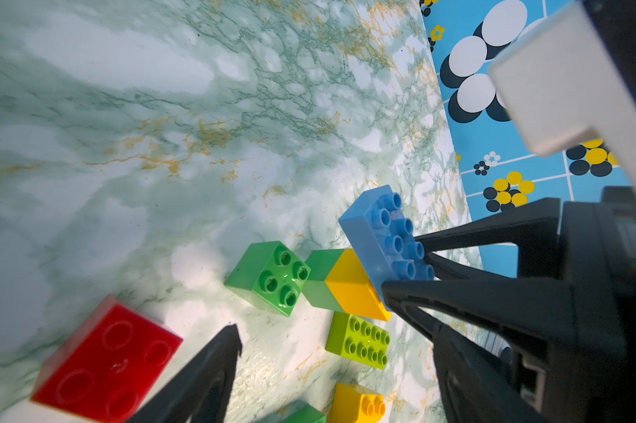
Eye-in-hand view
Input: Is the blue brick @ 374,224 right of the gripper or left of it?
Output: Right
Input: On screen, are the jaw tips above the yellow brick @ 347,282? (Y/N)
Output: N
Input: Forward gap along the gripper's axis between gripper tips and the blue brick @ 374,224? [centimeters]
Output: Around 3.9 cm
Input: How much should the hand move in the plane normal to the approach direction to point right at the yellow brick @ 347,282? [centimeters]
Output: Right 1.1 cm; down 2.7 cm
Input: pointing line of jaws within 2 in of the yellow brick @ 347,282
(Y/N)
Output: Y
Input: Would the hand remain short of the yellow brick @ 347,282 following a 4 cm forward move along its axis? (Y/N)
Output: Y
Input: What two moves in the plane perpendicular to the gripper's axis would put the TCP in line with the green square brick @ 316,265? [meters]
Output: Left 0.011 m; down 0.042 m
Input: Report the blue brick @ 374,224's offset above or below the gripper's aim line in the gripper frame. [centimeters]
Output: Up 2.4 cm
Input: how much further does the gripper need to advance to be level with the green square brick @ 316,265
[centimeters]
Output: Around 8.9 cm
